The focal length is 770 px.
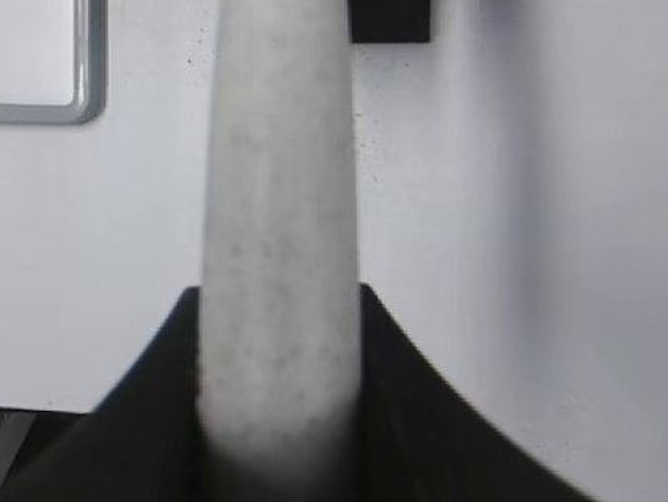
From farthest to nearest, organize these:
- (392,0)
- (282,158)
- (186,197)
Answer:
(186,197) > (392,0) > (282,158)

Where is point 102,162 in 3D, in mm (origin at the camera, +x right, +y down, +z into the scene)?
(-98, -37, 319)

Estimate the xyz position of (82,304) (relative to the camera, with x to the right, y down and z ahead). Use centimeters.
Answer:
(-10.8, 2.3, 33.0)

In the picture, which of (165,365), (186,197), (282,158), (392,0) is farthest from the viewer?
(186,197)

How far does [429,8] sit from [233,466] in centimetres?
25.1

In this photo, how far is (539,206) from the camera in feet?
1.00

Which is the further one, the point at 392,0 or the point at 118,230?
the point at 118,230

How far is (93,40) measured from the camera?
12.07 inches

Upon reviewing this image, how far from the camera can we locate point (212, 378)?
78mm

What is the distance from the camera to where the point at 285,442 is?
0.08 meters

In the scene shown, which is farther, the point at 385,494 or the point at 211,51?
the point at 211,51

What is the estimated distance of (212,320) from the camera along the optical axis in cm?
7.6

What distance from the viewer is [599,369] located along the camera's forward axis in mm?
315

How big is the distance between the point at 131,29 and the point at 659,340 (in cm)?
24.3

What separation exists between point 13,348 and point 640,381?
0.851ft

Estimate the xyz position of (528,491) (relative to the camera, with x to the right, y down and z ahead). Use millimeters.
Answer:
(17, 21, 71)

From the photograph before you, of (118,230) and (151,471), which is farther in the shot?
(118,230)

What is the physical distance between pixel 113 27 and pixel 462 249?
169mm

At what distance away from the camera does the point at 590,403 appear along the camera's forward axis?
1.043 ft

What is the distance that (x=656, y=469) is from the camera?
1.050ft

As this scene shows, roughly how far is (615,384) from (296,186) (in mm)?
274

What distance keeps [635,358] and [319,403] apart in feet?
0.87

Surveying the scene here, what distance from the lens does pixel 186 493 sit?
0.08 m
